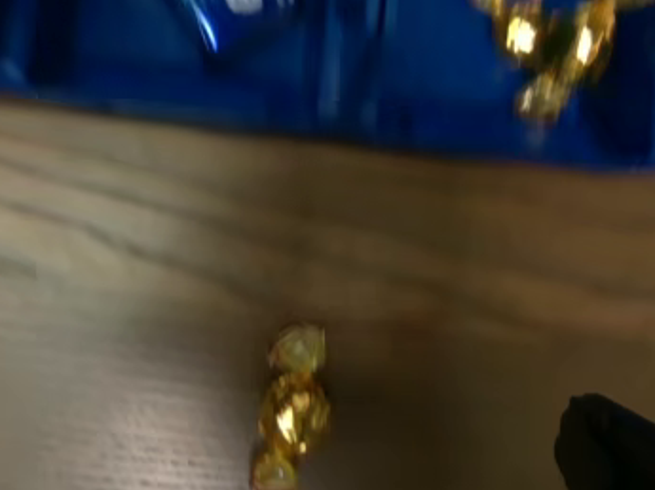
<question>The gripper tips — how far from the candy at (x=293, y=413)? Roughly is fine.</question>
<answer>approximately 0.11 m</answer>
